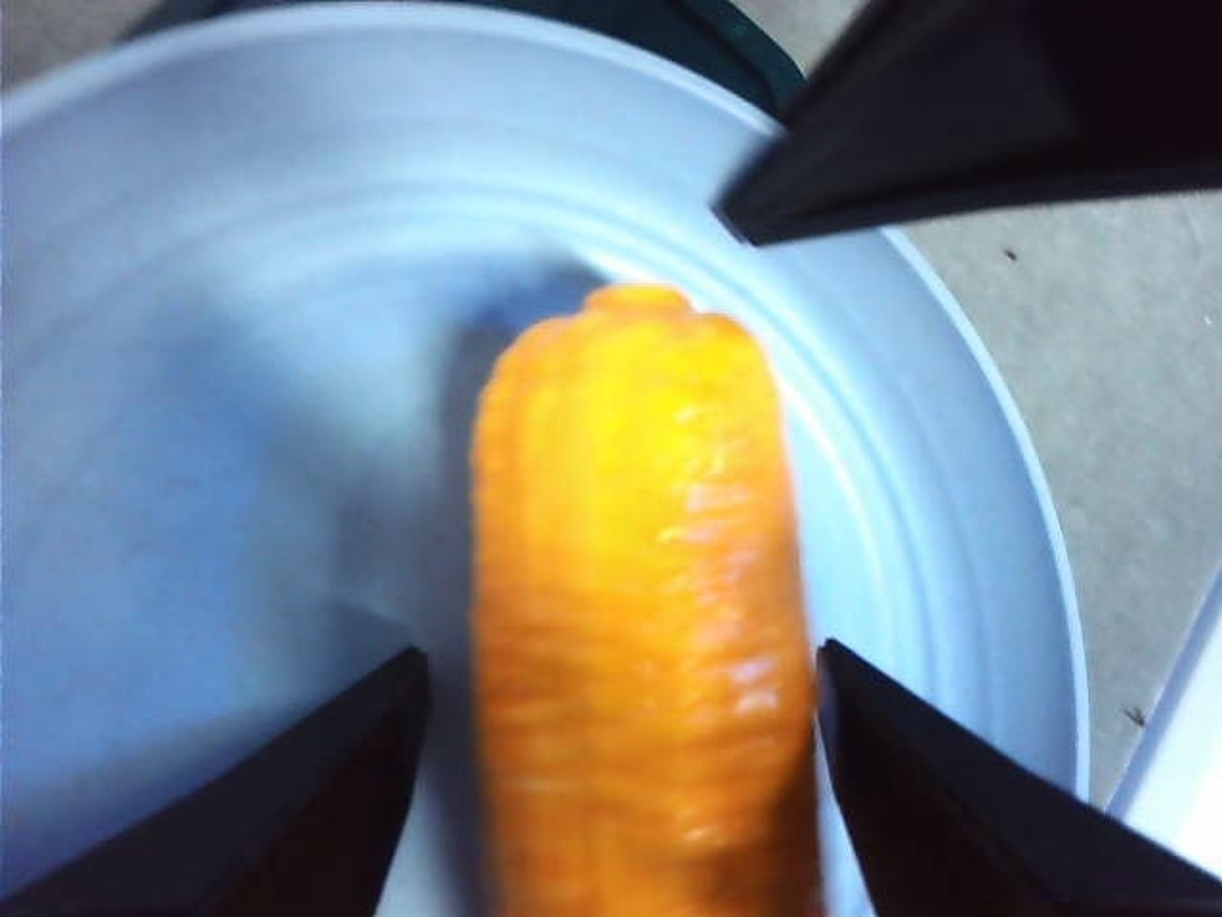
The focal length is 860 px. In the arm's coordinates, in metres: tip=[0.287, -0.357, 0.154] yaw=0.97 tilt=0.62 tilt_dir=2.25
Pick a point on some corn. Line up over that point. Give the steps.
Corn: at (642, 612)
Where the gripper would land: (632, 667)
Gap right in the picture ≈ -0.005 m
Gap up in the picture ≈ 0.007 m
Picture right, in the arm's axes = (cos(yaw), sin(yaw)) = (cos(0.97), sin(0.97)) = (0.565, 0.825)
Picture up, in the arm's axes = (-sin(yaw), cos(yaw)) = (-0.825, 0.565)
Move = gap right × picture right + gap up × picture up = -0.005 × (0.565, 0.825) + 0.007 × (-0.825, 0.565) = (-0.009, 0.000) m
Target = tip + move = (0.287, -0.357) + (-0.009, 0.000) = (0.278, -0.357) m
Distance to move = √((-0.009)² + 0.000²) = 0.009 m
Lined up to begin with (within 0.02 m)? 0.009 < 0.02, so yes
